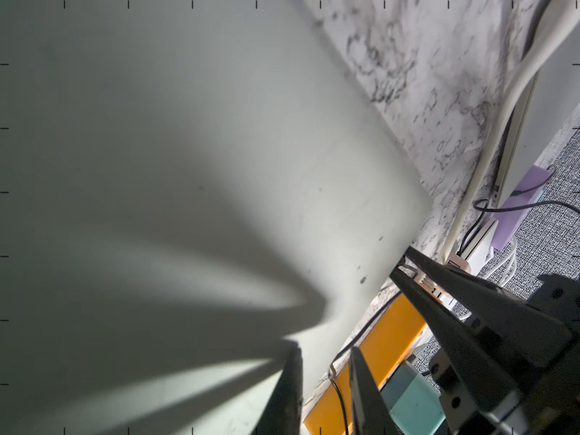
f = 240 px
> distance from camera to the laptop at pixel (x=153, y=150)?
3.6 centimeters
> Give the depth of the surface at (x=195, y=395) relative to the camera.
6.9 centimeters
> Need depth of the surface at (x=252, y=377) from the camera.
8.3 centimeters
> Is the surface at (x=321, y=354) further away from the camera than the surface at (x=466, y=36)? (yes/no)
yes
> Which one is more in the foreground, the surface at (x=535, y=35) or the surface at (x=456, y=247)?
the surface at (x=535, y=35)
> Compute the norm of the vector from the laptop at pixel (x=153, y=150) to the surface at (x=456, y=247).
31.5 centimeters
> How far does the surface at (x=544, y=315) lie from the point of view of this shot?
9.3 centimeters
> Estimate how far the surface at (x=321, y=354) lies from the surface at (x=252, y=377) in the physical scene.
4.1 centimeters
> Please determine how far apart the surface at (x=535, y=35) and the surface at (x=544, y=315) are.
13.5 centimeters
